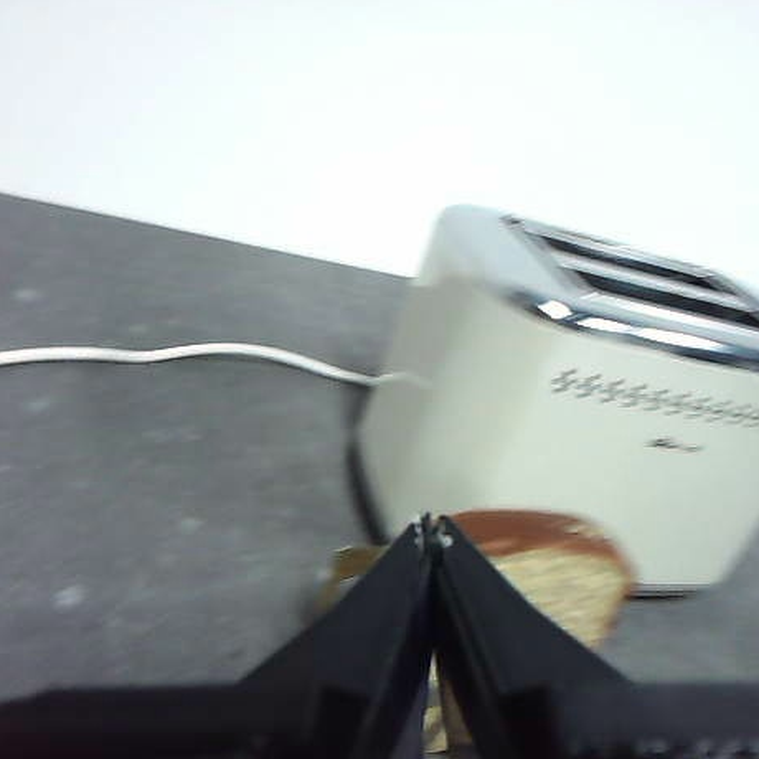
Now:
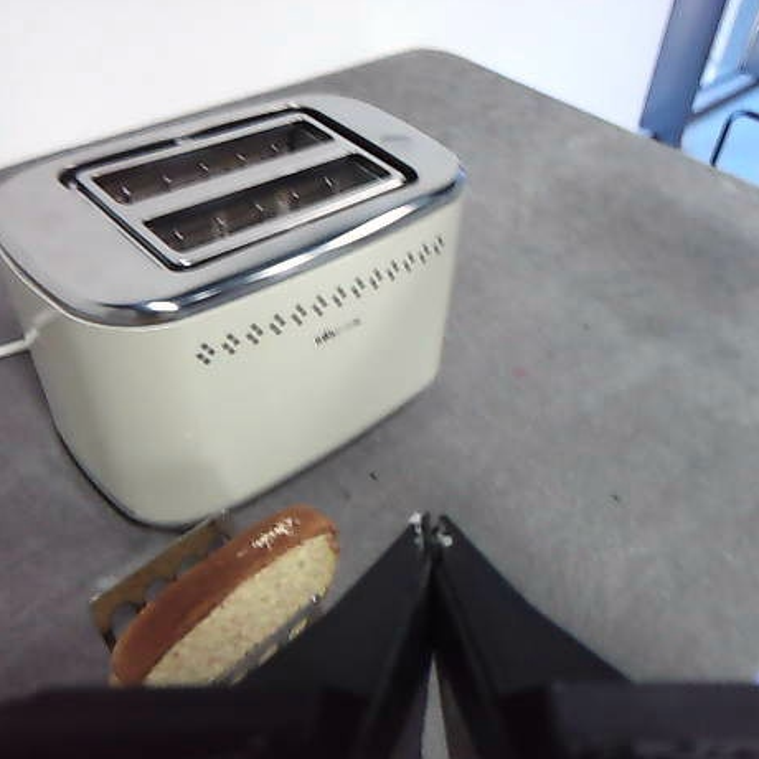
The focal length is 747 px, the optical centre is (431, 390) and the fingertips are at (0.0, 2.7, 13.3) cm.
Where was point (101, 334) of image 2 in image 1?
[490, 308]
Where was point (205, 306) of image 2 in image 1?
[587, 334]
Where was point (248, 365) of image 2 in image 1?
[585, 421]
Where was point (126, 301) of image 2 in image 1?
[530, 291]
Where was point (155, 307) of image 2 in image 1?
[548, 310]
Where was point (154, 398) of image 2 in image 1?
[491, 400]
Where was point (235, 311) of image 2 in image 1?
[610, 354]
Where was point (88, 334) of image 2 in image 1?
[481, 309]
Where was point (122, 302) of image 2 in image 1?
[526, 291]
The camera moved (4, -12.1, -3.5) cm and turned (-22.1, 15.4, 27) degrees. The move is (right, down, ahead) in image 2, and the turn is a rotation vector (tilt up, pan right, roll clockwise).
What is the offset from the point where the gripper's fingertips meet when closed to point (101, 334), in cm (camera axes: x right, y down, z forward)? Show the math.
Match in image 1: (490, 308)
Lens distortion: small
Corrected for the turn = (490, 308) rotated by (22.1, -15.4, -27) degrees = (160, 21)
Parallax in y = 21 - 334 = -313 px
Pixels from centre = 21 - 390 = -369 px
Depth = (focal length × move down - pixels from centre × move ahead) / parallax = (747 × (-12.1) - (-369) × (-3.5)) / (-313) = (-9038.7 - 1291.5) / (-313) = -10330.2 / (-313) = 33.0 cm
Right of the camera = (x - centre x) × depth / focal length = (101 - 431) × 33.0 / 747 = -14.6 cm
Down from the camera = (y - centre y) × depth / focal length = (334 - 390) × 33.0 / 747 = -2.5 cm
From the fingertips = (right, down, depth) - fingertips = (-14.6, -2.5, 33.0) - (0.0, 2.7, 13.3) = (-14.6, -5.2, 19.7) cm
Is that point where the fingertips would close? no
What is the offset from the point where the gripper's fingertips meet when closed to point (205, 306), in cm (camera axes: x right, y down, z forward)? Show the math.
Match in image 1: (587, 334)
Lens distortion: small
Corrected for the turn = (587, 334) rotated by (22.1, -15.4, -27) degrees = (275, 6)
Parallax in y = 6 - 306 = -300 px
Pixels from centre = 6 - 390 = -384 px
Depth = (focal length × move down - pixels from centre × move ahead) / parallax = (747 × (-12.1) - (-384) × (-3.5)) / (-300) = (-9038.7 - 1344) / (-300) = -10382.7 / (-300) = 34.6 cm
Right of the camera = (x - centre x) × depth / focal length = (205 - 431) × 34.6 / 747 = -10.5 cm
Down from the camera = (y - centre y) × depth / focal length = (306 - 390) × 34.6 / 747 = -3.9 cm
From the fingertips = (right, down, depth) - fingertips = (-10.5, -3.9, 34.6) - (0.0, 2.7, 13.3) = (-10.5, -6.6, 21.3) cm
Is that point where the fingertips would close? no
